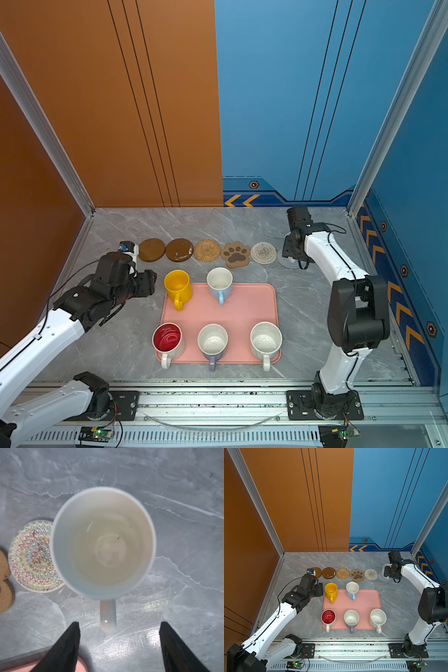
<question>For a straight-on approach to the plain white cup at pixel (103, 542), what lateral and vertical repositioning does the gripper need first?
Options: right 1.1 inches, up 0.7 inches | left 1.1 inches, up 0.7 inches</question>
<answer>left 1.1 inches, up 0.7 inches</answer>
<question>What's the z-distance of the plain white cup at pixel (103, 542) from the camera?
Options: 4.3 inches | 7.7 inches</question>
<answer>7.7 inches</answer>
